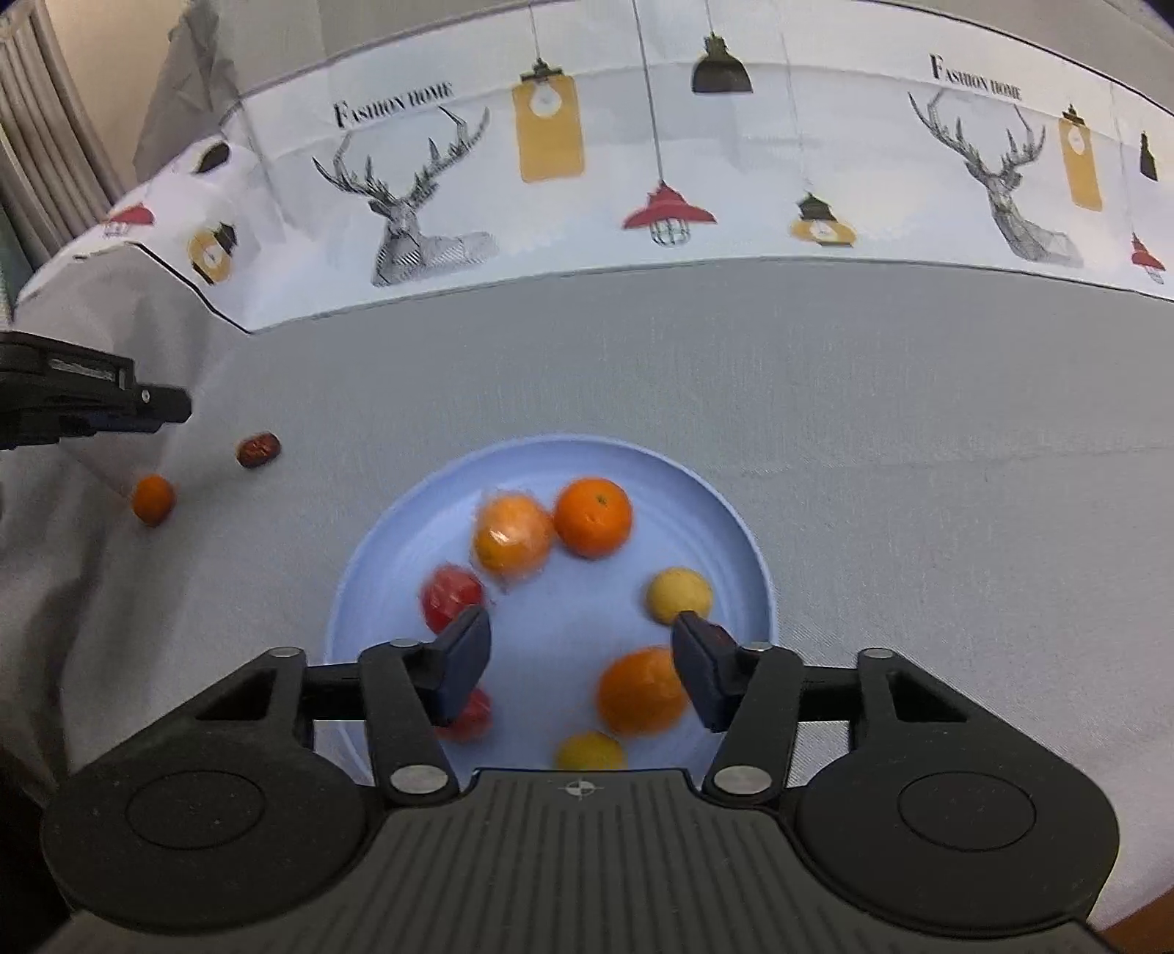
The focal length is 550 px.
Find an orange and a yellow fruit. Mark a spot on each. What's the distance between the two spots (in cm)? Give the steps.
Orange: at (593, 511), depth ≈ 24.7 cm
Yellow fruit: at (679, 588), depth ≈ 22.9 cm
Offset across the image ≈ 4.8 cm
Depth offset = 24.7 − 22.9 = 1.8 cm
Distance = √(offset across the image² + depth offset²) = √(4.8² + 1.8²) = 5.1 cm
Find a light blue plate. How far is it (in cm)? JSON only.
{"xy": [577, 617], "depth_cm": 24.8}
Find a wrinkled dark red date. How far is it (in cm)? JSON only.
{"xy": [258, 448], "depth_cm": 33.7}
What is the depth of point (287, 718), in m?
0.065
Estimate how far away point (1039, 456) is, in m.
0.255
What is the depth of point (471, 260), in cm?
45.4
